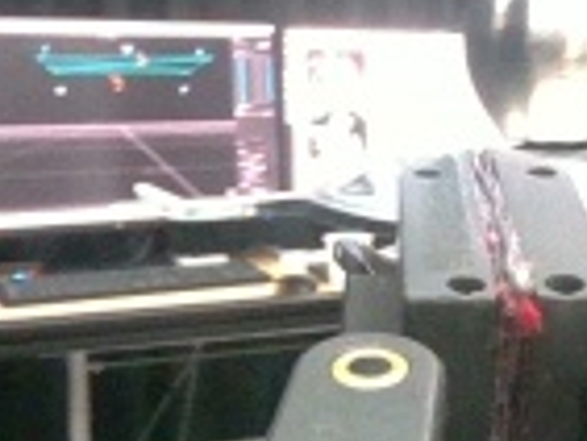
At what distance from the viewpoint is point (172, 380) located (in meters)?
1.946

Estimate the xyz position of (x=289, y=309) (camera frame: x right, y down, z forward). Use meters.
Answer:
(-0.002, 0.111, 1.140)

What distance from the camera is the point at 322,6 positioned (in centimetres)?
209.0

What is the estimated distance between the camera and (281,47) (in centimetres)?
164.2

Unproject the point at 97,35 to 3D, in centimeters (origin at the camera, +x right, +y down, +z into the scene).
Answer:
(-32.1, -30.9, 154.2)

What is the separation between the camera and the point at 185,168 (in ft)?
5.295

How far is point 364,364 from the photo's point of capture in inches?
2.98

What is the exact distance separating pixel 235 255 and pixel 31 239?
37.2cm

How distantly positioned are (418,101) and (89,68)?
609 mm

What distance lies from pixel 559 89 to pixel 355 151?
1563 mm

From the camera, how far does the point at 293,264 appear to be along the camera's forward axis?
1.589m

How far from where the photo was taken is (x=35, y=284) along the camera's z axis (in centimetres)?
145.6

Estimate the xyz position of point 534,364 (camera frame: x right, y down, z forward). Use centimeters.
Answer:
(2.2, 1.3, 8.0)

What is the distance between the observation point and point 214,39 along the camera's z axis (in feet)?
5.266

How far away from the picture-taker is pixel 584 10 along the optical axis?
0.460ft
